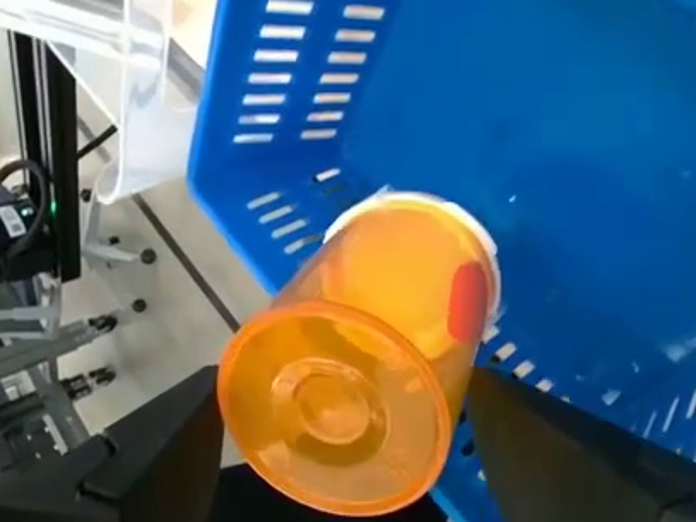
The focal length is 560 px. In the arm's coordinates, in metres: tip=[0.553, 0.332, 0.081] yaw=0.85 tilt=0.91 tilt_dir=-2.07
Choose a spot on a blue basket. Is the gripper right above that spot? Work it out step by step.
Blue basket: pixel (638, 187)
Going straight down, the gripper lands at: (348, 387)
Gap right in the picture ≈ 0.012 m
Gap up in the picture ≈ 0.026 m
Picture right, in the arm's axes = (cos(yaw), sin(yaw)) = (cos(0.85), sin(0.85)) = (0.660, 0.751)
Picture up, in the arm's axes = (-sin(yaw), cos(yaw)) = (-0.751, 0.660)
Move = gap right · picture right + gap up · picture up = 0.012 · (0.660, 0.751) + 0.026 · (-0.751, 0.660) = (-0.012, 0.026) m
Goal = tip + move = (0.553, 0.332) + (-0.012, 0.026) = (0.541, 0.358) m
Length of the move = √((-0.012)² + 0.026²) = 0.029 m
Lined up (within 0.02 m)? 0.029 ≥ 0.02, so no
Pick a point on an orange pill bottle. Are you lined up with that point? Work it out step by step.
Orange pill bottle: pixel (358, 394)
Going straight down, the gripper lands at: (348, 387)
Gap right in the picture ≈ 0.011 m
Gap up in the picture ≈ 0.009 m
Picture right, in the arm's axes = (cos(yaw), sin(yaw)) = (cos(0.85), sin(0.85)) = (0.660, 0.751)
Picture up, in the arm's axes = (-sin(yaw), cos(yaw)) = (-0.751, 0.660)
Move = gap right · picture right + gap up · picture up = 0.011 · (0.660, 0.751) + 0.009 · (-0.751, 0.660) = (0.001, 0.014) m
Goal = tip + move = (0.553, 0.332) + (0.001, 0.014) = (0.554, 0.346) m
Length of the move = √(0.001² + 0.014²) = 0.014 m
Lined up (within 0.02 m)? 0.014 < 0.02, so yes
